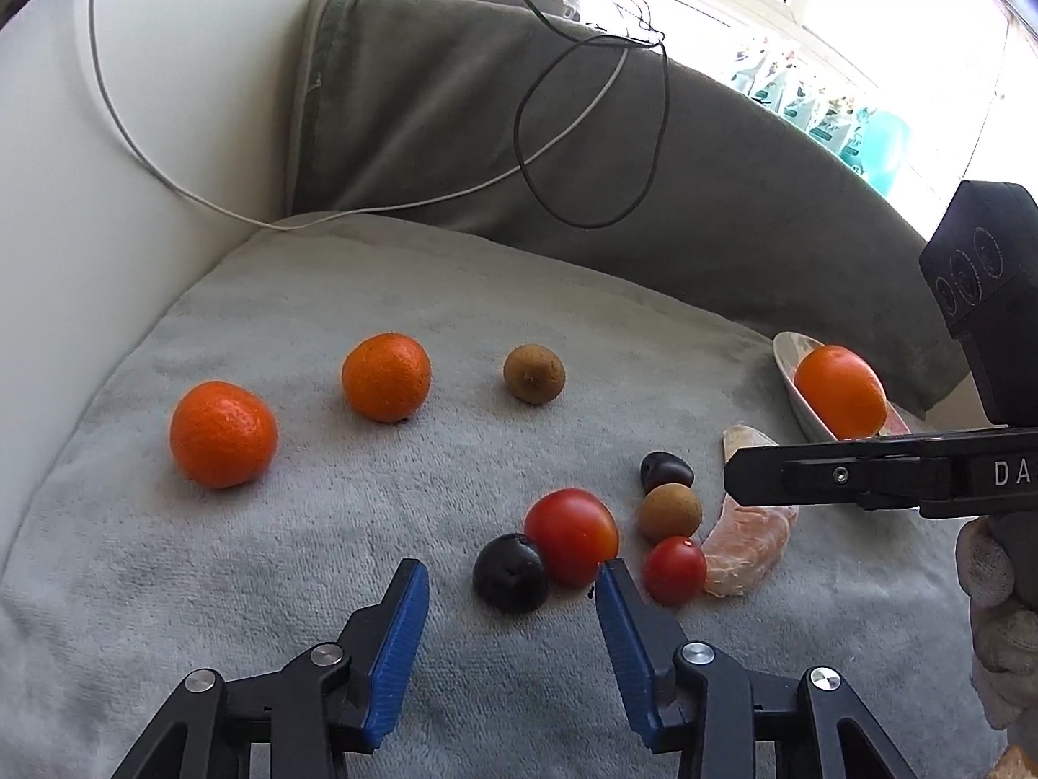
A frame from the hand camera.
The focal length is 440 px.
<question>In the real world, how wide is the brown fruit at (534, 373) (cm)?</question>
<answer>Approximately 3.0 cm.</answer>
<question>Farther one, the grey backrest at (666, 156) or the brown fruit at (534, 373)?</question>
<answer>The grey backrest.</answer>
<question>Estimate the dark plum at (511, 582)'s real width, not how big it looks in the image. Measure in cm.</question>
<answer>Approximately 2.3 cm.</answer>
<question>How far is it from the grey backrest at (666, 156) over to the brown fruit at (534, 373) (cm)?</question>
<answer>Approximately 23.5 cm.</answer>
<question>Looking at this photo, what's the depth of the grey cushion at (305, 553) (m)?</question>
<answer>Approximately 0.128 m.</answer>
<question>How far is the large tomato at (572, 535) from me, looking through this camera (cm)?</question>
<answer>Approximately 13.9 cm.</answer>
